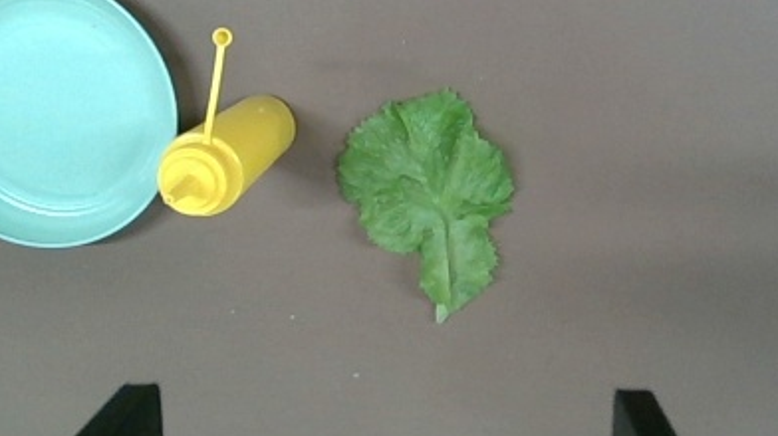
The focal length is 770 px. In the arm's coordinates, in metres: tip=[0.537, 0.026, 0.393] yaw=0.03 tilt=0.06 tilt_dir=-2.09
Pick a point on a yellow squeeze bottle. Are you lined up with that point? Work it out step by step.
Yellow squeeze bottle: pixel (217, 159)
Going straight down, the gripper lands at: (441, 123)
Error right in the picture ≈ -0.116 m
Error up in the picture ≈ 0.004 m
Picture right, in the arm's axes = (cos(yaw), sin(yaw)) = (cos(0.03), sin(0.03)) = (1.000, 0.030)
Picture up, in the arm's axes = (-sin(yaw), cos(yaw)) = (-0.030, 1.000)
Move = error right × picture right + error up × picture up = -0.116 × (1.000, 0.030) + 0.004 × (-0.030, 1.000) = (-0.116, 0.001) m
New position = tip + move = (0.537, 0.026) + (-0.116, 0.001) = (0.421, 0.027) m
Length of the move = √((-0.116)² + 0.001²) = 0.116 m
Lined up (within 0.02 m)? 0.116 ≥ 0.02, so no
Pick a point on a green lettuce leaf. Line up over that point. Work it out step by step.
Green lettuce leaf: pixel (425, 183)
Going straight down, the gripper lands at: (441, 123)
Error right in the picture ≈ -0.012 m
Error up in the picture ≈ -0.043 m
Picture right, in the arm's axes = (cos(yaw), sin(yaw)) = (cos(0.03), sin(0.03)) = (1.000, 0.030)
Picture up, in the arm's axes = (-sin(yaw), cos(yaw)) = (-0.030, 1.000)
Move = error right × picture right + error up × picture up = -0.012 × (1.000, 0.030) + (-0.043) × (-0.030, 1.000) = (-0.011, -0.043) m
New position = tip + move = (0.537, 0.026) + (-0.011, -0.043) = (0.526, -0.017) m
Length of the move = √((-0.011)² + (-0.043)²) = 0.044 m
Lined up before the move (within 0.02 m)? 0.044 ≥ 0.02, so no
